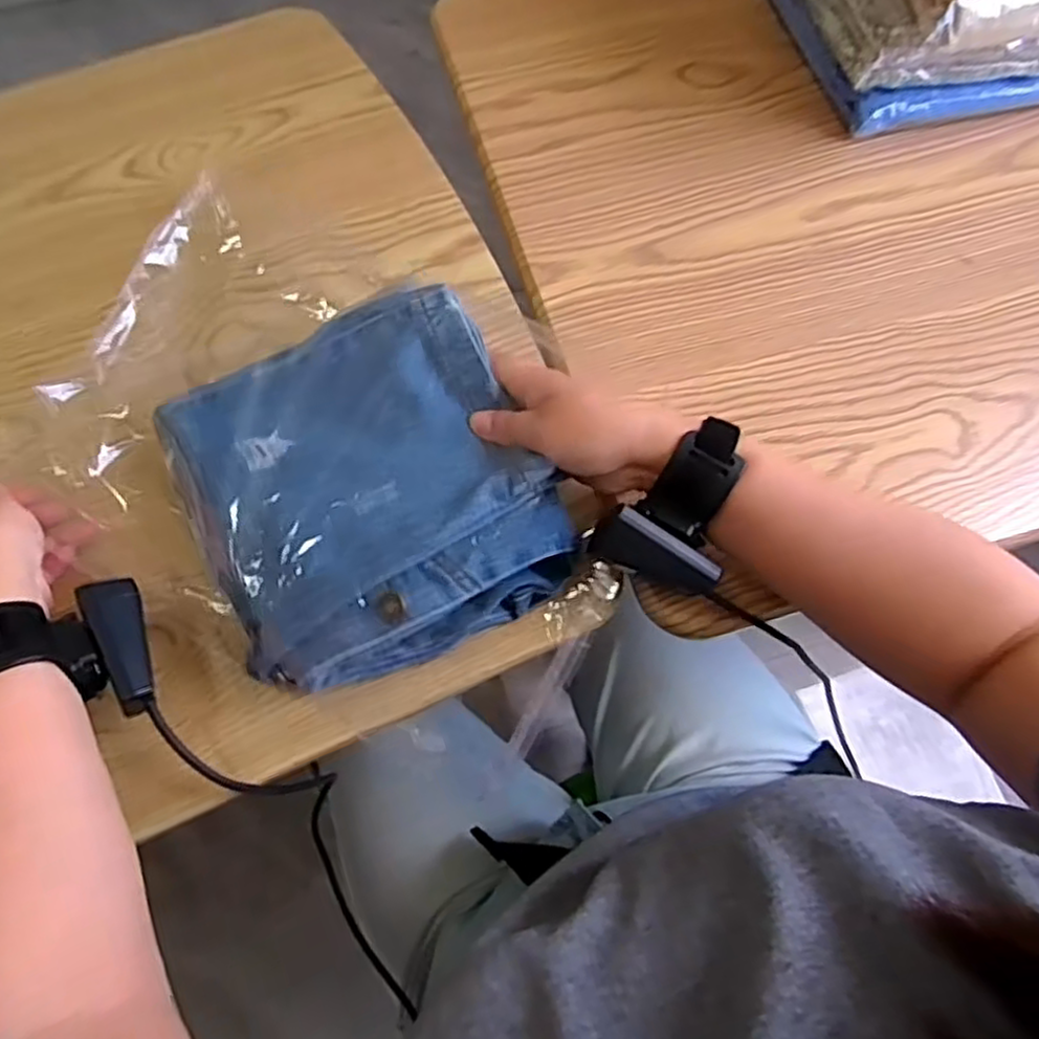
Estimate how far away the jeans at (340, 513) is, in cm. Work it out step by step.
Edges: (241, 625), (558, 473)
Physical span: about 20.6 cm
Span in pixels = sqrt((558 - 241)^2 + (625 - 473)^2) = 352 px
Focal length: about 730 px
Depth = focal length * physical span / span in pixels = 730 * 20.6 / 352 = 42.7 cm
